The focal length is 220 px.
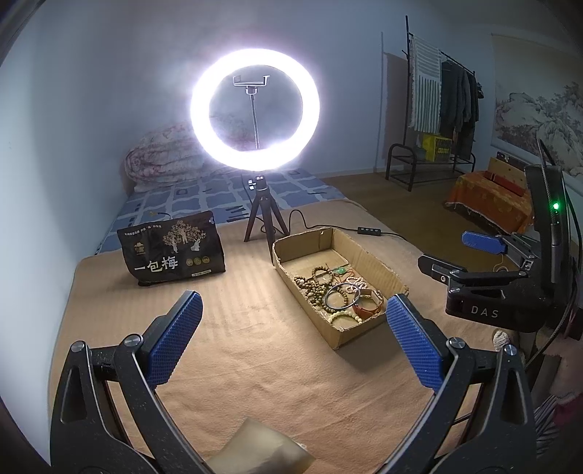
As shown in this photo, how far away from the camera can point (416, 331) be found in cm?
7.9

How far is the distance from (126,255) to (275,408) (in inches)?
16.96

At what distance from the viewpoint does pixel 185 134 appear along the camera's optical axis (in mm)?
983

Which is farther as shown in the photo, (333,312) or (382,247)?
(382,247)

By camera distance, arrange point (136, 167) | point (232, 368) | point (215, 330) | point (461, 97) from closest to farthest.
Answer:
point (232, 368)
point (215, 330)
point (136, 167)
point (461, 97)

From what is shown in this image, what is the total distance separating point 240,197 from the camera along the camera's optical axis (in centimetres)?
90.3

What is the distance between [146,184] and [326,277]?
106.0cm

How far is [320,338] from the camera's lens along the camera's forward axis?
0.348m

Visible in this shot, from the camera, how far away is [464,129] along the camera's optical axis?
67.66 inches

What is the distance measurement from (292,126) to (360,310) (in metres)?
0.380

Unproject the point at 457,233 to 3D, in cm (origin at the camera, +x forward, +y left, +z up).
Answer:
(120.2, -110.2, -2.5)

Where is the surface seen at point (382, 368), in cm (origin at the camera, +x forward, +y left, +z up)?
(28.8, -14.4, -22.1)

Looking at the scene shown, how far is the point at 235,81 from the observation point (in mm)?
363

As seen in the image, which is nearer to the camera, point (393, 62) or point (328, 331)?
point (328, 331)

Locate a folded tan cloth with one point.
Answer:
(255, 448)

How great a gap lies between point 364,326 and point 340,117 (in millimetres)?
1904

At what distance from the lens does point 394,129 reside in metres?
2.057

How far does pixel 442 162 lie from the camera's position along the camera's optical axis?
1.910m
